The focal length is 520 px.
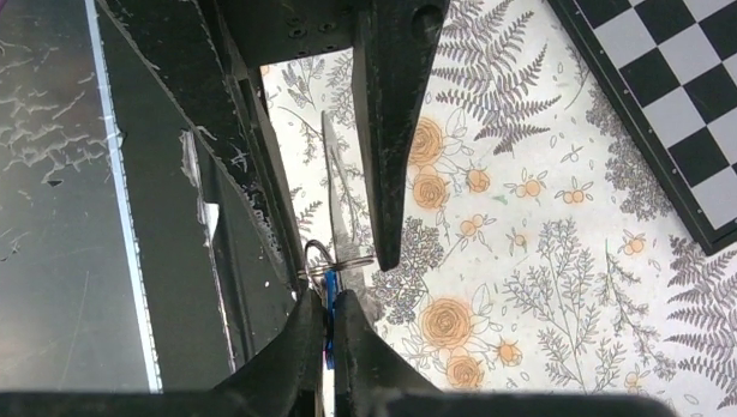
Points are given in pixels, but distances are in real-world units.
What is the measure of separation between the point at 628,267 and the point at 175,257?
36.0cm

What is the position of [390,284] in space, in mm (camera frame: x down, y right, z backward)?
(61, 17, -412)

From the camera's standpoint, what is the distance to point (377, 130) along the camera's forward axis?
0.137 meters

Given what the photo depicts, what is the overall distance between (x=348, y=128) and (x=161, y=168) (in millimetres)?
153

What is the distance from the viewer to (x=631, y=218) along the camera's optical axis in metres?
0.426

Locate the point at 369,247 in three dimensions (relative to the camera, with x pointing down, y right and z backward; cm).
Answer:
(3.1, 0.0, -41.3)

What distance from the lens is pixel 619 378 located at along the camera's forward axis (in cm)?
41.6

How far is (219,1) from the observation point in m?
0.137

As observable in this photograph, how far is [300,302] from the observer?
12.6 centimetres

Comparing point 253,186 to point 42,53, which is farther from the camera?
point 42,53

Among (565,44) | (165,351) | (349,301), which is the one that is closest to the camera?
(349,301)

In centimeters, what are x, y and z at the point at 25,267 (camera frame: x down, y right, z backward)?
(4.8, -27.7, -39.6)

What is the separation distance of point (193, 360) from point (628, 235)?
0.359 m

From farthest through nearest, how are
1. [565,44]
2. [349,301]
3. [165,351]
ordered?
[565,44], [165,351], [349,301]

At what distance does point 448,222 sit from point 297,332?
32.4 centimetres

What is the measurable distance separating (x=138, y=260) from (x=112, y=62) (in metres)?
0.162

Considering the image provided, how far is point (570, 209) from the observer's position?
42.4cm

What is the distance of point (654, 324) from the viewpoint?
16.56 inches

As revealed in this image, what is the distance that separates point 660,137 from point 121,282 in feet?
1.424

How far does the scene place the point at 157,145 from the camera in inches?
16.09

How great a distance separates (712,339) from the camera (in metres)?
0.422

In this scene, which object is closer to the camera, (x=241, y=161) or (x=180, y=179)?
(x=241, y=161)

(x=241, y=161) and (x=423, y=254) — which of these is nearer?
(x=241, y=161)
